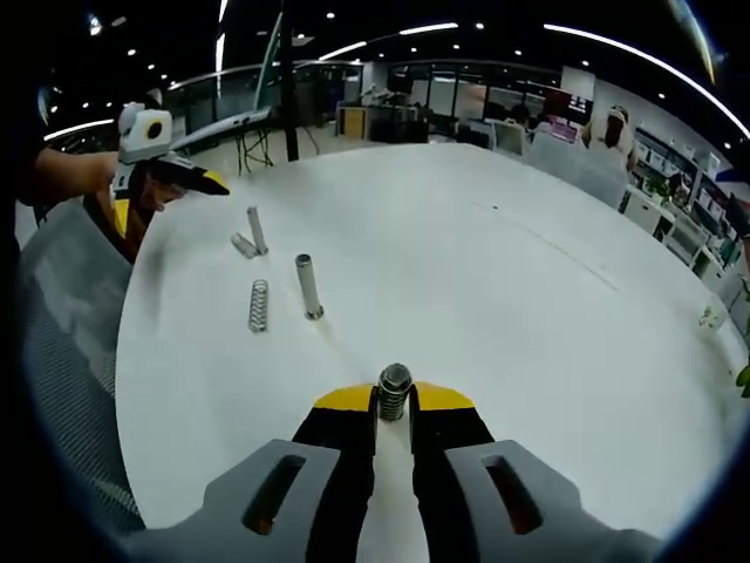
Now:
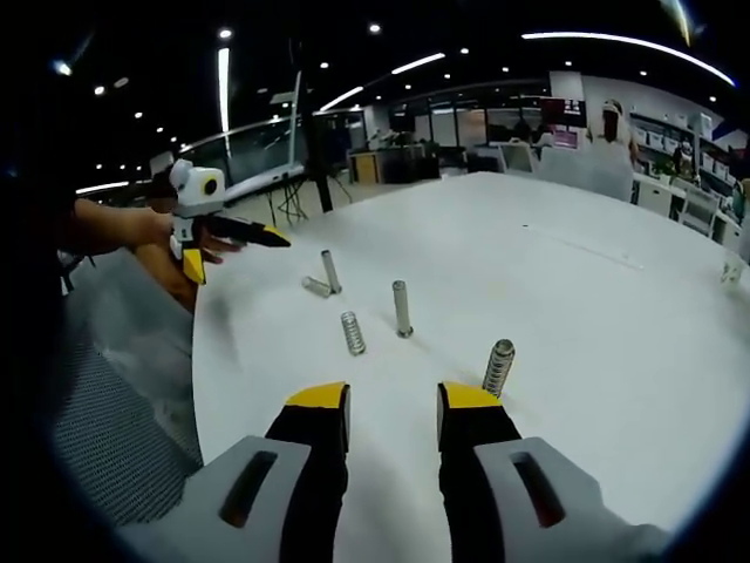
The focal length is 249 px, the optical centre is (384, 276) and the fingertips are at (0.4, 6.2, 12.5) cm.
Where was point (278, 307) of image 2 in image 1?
[206, 264]
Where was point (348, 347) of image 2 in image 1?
[249, 321]
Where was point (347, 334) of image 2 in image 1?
[253, 306]
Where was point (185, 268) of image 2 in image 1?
[115, 219]
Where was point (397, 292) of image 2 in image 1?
[302, 268]
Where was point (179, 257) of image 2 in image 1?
[112, 207]
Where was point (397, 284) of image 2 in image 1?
[302, 259]
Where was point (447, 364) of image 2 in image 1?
[348, 361]
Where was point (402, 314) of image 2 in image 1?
[308, 294]
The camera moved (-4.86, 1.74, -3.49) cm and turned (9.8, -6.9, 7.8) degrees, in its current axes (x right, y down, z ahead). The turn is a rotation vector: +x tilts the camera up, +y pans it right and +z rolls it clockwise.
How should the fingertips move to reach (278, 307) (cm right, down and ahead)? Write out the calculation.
In image 1: (206, 264)
Lens distortion: too large to triangulate
Depth by eye ~ 30.7 cm
Right of the camera ~ -14.1 cm
Down from the camera ~ 4.1 cm
From the fingertips = (right, down, depth) - fingertips = (-14.1, 4.1, 30.7) - (0.4, 6.2, 12.5) = (-14.5, -2.1, 18.2) cm
Is that point where the fingertips would close? no
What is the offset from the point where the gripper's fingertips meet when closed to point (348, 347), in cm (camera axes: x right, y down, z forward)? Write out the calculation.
In image 1: (249, 321)
Lens distortion: too large to triangulate
Depth by eye ~ 23.2 cm
Right of the camera ~ -3.5 cm
Down from the camera ~ 6.8 cm
From the fingertips = (right, down, depth) - fingertips = (-3.5, 6.8, 23.2) - (0.4, 6.2, 12.5) = (-3.9, 0.6, 10.7) cm
Is that point where the fingertips would close? no
